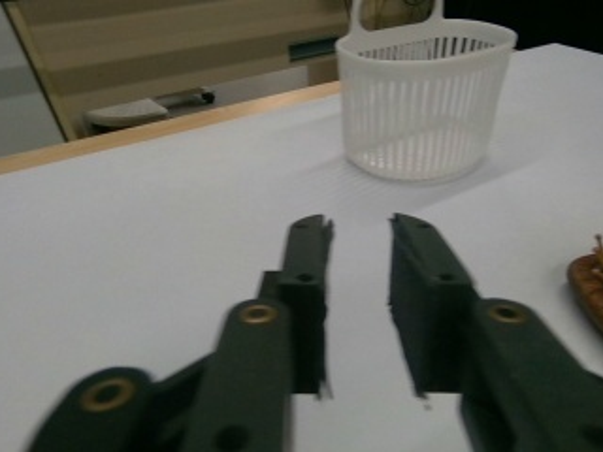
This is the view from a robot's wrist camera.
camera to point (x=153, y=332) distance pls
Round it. About 22 centimetres
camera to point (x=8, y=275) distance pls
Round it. About 26 centimetres
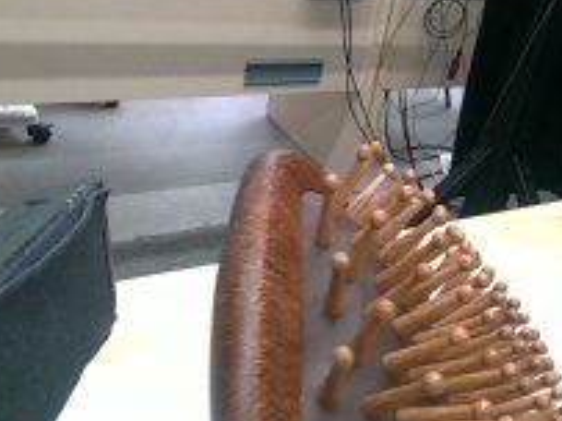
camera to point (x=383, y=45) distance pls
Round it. About 154 centimetres
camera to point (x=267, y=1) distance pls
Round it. About 135 centimetres
